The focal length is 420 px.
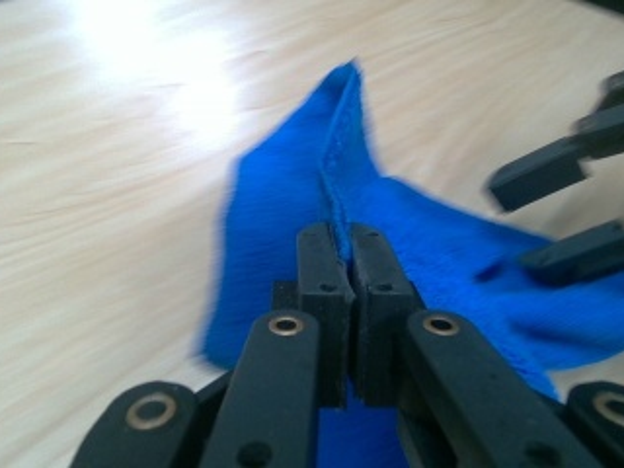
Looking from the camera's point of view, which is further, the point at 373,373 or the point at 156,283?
the point at 156,283

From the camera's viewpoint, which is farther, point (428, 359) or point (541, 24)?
point (541, 24)

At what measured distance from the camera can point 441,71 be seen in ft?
1.065

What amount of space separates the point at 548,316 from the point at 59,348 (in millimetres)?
192

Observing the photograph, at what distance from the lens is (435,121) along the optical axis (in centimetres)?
28.2

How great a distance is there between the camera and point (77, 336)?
16.6 cm

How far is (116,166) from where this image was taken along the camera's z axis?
22.7 cm

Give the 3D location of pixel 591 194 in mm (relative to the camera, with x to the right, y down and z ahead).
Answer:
(163, -23, 253)

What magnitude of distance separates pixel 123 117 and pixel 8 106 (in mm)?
71

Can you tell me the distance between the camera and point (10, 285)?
0.579ft

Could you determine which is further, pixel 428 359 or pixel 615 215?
pixel 615 215

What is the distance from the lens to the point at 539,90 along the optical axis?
32.0 centimetres

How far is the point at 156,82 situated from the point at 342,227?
0.215m

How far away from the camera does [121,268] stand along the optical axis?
0.619 feet

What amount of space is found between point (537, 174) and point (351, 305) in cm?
14.5

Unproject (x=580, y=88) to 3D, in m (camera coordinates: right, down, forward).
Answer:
(0.202, -0.110, 0.327)

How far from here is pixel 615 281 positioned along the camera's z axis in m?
0.172
